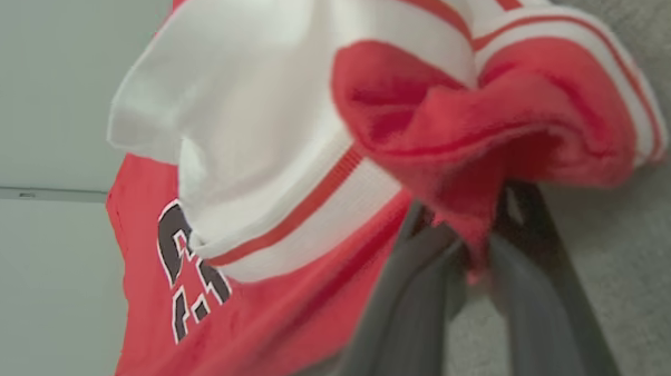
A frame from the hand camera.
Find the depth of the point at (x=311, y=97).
13.0 cm.
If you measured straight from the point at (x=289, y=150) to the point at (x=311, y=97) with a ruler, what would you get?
1.6 cm.
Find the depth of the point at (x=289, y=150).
14.0 cm.
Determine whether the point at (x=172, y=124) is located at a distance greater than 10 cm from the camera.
Yes.
